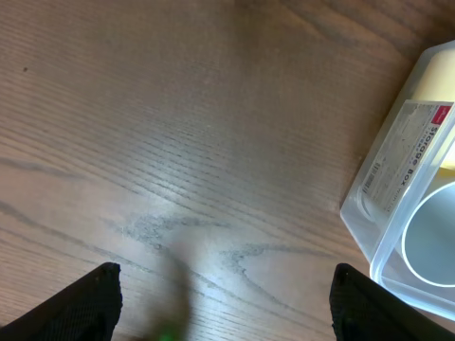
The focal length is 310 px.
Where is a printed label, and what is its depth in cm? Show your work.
Pixel: (422, 115)
Edge pixels: (374, 202), (429, 101)
Apparent size = √((429 - 374)² + (202 - 101)²) = 115 px
True size ≈ 7.8 cm
Depth = focal length · true size / apparent size = 310 · 7.8 / 115 = 21.0 cm
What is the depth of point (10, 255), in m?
0.305
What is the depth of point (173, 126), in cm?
26.8
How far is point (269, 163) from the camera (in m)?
0.276
